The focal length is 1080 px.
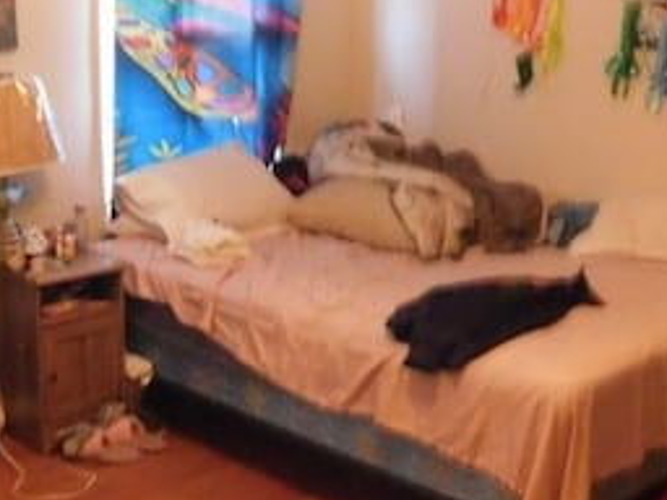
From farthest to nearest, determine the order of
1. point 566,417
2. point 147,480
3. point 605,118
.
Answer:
1. point 605,118
2. point 147,480
3. point 566,417

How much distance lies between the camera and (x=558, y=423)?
2593 millimetres

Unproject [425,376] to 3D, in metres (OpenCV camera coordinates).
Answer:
(0.24, 0.33, 2.82)

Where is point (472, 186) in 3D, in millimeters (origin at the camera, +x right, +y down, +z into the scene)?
(487, -223, 3913)

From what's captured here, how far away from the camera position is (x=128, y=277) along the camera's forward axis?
11.7 feet

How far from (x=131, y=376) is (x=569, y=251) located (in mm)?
1556

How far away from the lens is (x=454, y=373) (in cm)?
276

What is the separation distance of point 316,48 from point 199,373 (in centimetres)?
166

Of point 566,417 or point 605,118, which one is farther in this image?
point 605,118

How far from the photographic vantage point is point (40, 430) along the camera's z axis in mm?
3414

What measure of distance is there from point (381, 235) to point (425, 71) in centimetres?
101

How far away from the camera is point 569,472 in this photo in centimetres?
261

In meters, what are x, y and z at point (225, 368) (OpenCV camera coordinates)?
(-0.35, 0.38, 3.41)

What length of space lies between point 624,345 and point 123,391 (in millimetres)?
1648

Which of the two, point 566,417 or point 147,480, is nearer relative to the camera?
point 566,417

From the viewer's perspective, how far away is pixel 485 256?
371cm

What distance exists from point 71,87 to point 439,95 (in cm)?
150

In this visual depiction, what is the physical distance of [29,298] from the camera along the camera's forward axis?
334cm

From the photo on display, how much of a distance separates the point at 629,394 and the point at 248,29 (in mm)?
2096

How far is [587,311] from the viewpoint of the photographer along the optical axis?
308 centimetres

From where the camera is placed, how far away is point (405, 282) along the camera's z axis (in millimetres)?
3353

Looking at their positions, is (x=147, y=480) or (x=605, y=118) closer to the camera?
(x=147, y=480)

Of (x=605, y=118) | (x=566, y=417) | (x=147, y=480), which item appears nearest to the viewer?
(x=566, y=417)
